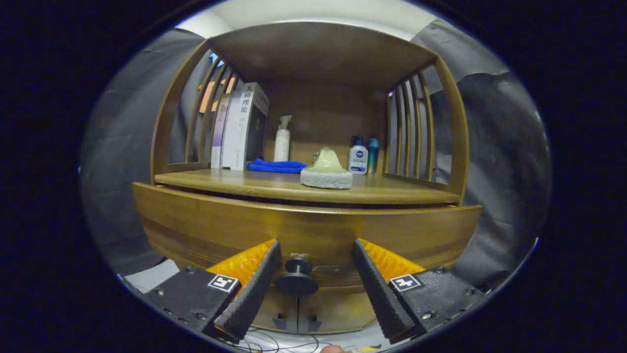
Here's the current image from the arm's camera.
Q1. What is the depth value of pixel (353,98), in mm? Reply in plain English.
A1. It's 505 millimetres away.

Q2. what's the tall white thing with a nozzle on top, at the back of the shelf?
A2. a pump bottle

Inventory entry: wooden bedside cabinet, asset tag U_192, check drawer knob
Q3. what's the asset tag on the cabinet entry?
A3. U_192

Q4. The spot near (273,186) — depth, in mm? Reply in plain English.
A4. The depth is 193 millimetres.

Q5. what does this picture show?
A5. A fisheye view of a gripper's two jaws in front of a wooden cabinet with a drawer below an open shelf of books and bottles.

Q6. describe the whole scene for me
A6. A wooden cabinet with slatted sides fills the middle of a fisheye view, its open shelf holding books, bottles, a blue cloth and a pale item at the front. Below the shelf is a drawer front with a dark round knob, and two black and orange gripper jaws reach in from the bottom. Dark sheeting hangs around the cabinet.

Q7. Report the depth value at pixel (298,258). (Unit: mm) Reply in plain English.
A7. It's 132 millimetres away.

